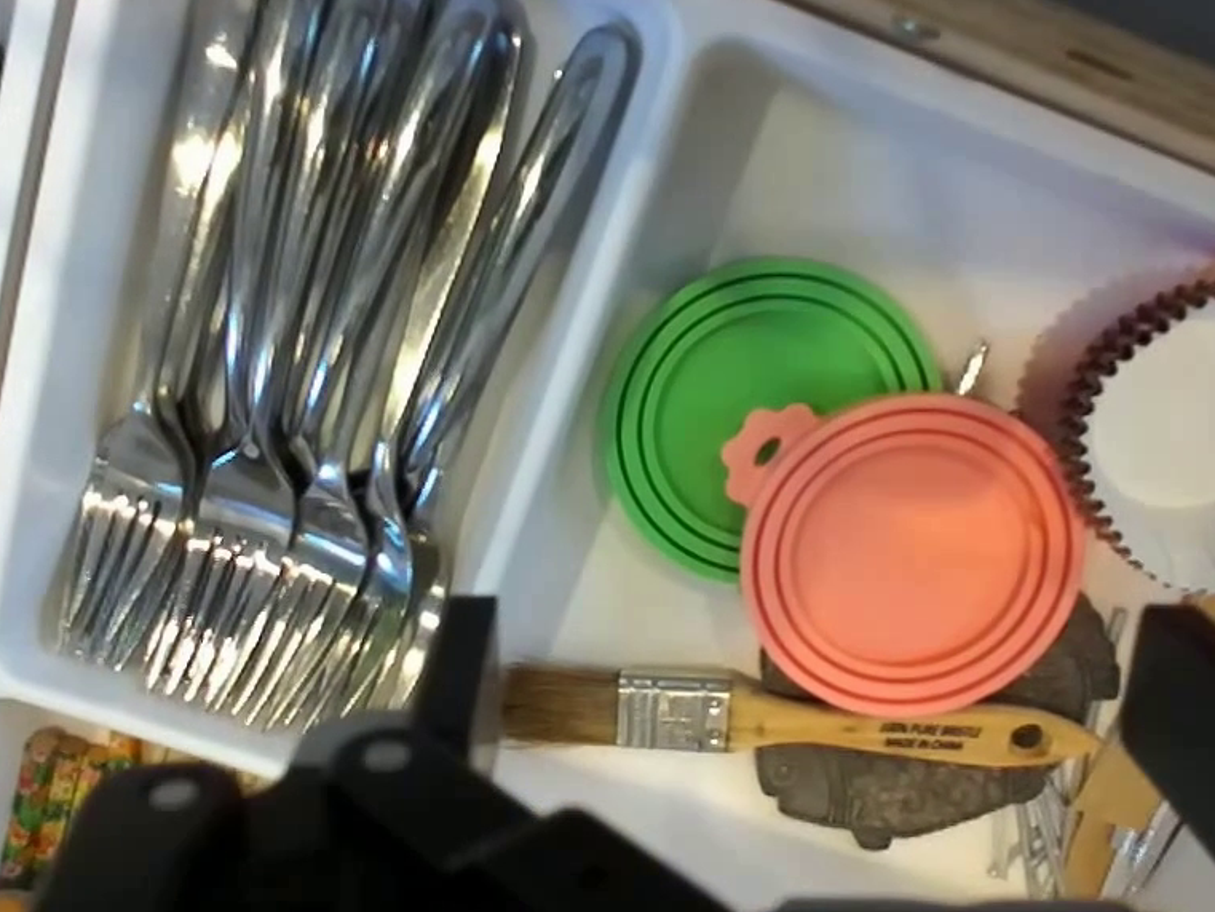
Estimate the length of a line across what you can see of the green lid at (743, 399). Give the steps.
True size ≈ 8.5 cm
Opposite edges: (625, 509), (868, 283)
Apparent size = √((868 − 625)² + (509 − 283)²) = 332 px
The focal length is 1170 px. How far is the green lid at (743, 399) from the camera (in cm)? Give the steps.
Depth = focal length × true size / apparent size = 1170 × 8.5 / 332 = 30.0 cm
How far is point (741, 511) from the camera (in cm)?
31.5
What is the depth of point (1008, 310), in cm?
30.2
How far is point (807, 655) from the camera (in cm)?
31.5
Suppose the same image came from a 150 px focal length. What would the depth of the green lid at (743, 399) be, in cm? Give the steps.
Depth = focal length × true size / apparent size = 150 × 8.5 / 332 = 3.8 cm
